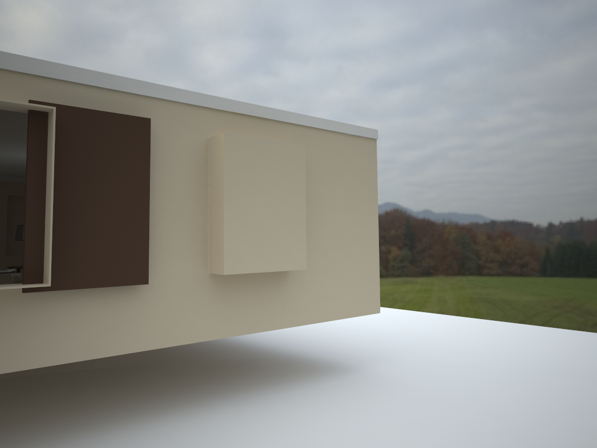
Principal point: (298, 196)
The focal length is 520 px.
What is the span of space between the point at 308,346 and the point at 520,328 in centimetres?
417

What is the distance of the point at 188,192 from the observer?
4.98 m

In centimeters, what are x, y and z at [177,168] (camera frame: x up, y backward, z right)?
(27, -492, -115)

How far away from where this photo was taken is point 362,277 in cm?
654

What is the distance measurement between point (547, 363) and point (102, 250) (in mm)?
5872

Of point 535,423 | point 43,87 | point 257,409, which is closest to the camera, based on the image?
point 43,87

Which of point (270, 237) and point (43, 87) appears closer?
point (43, 87)

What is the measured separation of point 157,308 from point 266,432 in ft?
4.81

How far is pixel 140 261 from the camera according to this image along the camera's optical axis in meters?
4.48

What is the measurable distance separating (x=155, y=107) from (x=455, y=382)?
4.55m

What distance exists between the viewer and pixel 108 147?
436cm

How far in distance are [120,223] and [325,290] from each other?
2653 millimetres

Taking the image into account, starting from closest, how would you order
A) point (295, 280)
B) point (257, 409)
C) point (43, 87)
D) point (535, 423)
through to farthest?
point (43, 87) → point (535, 423) → point (257, 409) → point (295, 280)

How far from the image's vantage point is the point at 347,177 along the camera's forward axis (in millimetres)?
6486

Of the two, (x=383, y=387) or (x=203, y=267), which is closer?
(x=203, y=267)

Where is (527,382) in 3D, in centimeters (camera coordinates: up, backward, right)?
(-217, -600, 266)

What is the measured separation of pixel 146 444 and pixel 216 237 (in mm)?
1866

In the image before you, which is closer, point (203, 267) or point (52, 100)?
point (52, 100)

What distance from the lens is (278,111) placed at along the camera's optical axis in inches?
228

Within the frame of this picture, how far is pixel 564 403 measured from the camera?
524 cm

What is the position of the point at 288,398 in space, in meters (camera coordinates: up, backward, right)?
(-2.15, -5.52, -0.11)

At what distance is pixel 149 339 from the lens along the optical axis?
182 inches

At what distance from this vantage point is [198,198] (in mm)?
5051
